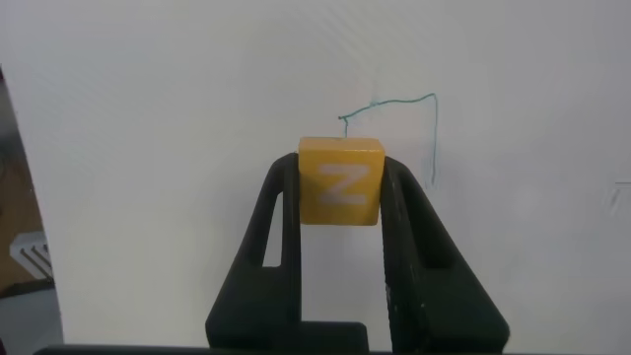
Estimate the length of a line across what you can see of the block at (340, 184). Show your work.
Real size ~ 3.3 cm
Opposite edges: (340, 224), (342, 138)
Size in the image = sqrt((342 - 340)**2 + (224 - 138)**2) = 86 px
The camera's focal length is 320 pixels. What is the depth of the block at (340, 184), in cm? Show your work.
Depth = focal length * real size / size in the image = 320 * 3.3 / 86 = 12.3 cm
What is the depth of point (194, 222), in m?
0.185
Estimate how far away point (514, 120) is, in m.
0.170
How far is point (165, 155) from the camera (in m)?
0.170
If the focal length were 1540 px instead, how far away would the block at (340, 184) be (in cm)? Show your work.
Depth = focal length * real size / size in the image = 1540 * 3.3 / 86 = 59.1 cm
